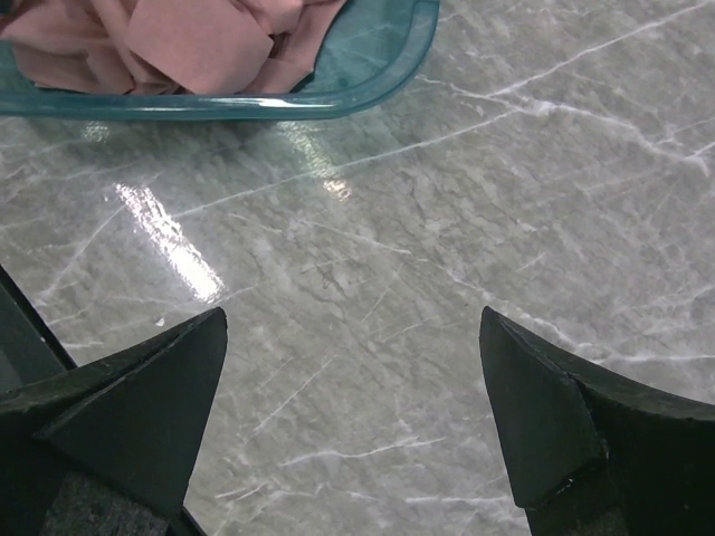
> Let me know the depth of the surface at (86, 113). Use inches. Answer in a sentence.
The camera is 10.8 inches from the surface at (86, 113).
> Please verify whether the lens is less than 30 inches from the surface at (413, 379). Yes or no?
yes
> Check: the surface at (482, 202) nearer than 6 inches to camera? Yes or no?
no
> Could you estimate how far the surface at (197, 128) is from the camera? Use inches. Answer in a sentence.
I'd say 14.2 inches.
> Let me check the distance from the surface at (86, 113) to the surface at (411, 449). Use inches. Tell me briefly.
Around 13.0 inches, point to point.
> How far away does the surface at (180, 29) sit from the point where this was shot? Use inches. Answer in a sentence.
I'd say 11.3 inches.
